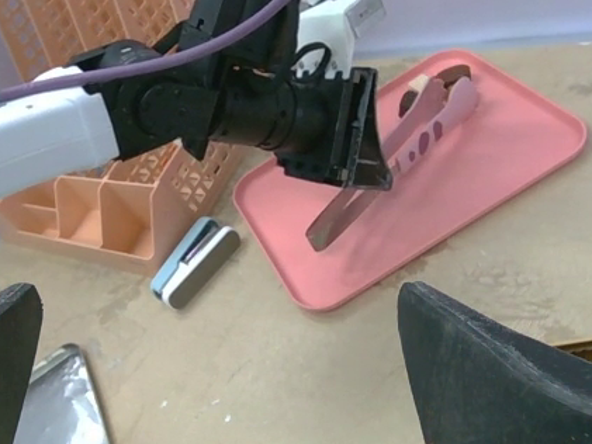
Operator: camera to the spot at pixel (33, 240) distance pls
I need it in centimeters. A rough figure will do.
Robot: approximately 76 centimeters
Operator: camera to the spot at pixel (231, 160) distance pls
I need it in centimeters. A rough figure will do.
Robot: approximately 73 centimeters
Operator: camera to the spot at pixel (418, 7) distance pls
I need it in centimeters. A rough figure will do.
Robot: approximately 72 centimeters
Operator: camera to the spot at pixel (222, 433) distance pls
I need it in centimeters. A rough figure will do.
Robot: approximately 52 centimeters
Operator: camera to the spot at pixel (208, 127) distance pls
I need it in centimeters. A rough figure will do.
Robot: approximately 42 centimeters
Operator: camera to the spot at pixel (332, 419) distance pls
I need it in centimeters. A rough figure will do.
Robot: approximately 49 centimeters
